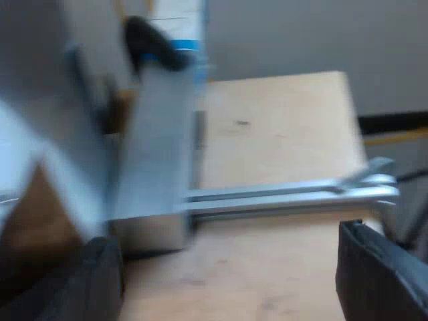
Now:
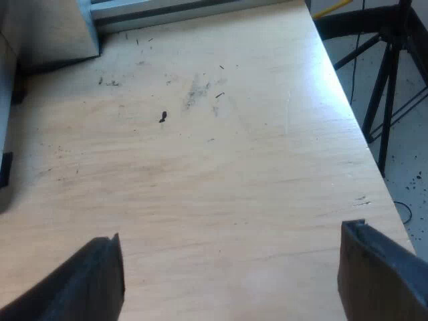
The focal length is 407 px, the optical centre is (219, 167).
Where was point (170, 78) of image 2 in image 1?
[253, 285]
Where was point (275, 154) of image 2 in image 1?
out of view
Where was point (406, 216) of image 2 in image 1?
out of view
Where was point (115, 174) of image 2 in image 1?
out of view
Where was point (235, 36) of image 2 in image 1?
[311, 245]
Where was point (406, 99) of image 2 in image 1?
out of view
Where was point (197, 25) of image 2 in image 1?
[277, 226]
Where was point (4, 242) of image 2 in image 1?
out of view
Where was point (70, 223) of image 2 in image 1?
out of view
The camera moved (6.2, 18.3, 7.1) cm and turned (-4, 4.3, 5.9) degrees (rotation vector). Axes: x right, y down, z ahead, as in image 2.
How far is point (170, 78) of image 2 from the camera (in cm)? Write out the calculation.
Same point in image 1: (253, 285)
Lens distortion: small
Corrected for the turn = (253, 285) rotated by (4, -4.3, -5.9) degrees = (232, 252)
Parallax in y = 252 - 78 = 174 px
Pixels from centre = 252 - 167 = 85 px
Depth = (focal length × move down - pixels from centre × move ahead) / parallax = (407 × 18.3 - 85 × 7.1) / 174 = (7448.1 - 603.5) / 174 = 6844.6 / 174 = 39.3 cm
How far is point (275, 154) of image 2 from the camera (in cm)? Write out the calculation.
Same point in image 1: out of view, so can't triangulate
Depth ≈ 33.3 cm
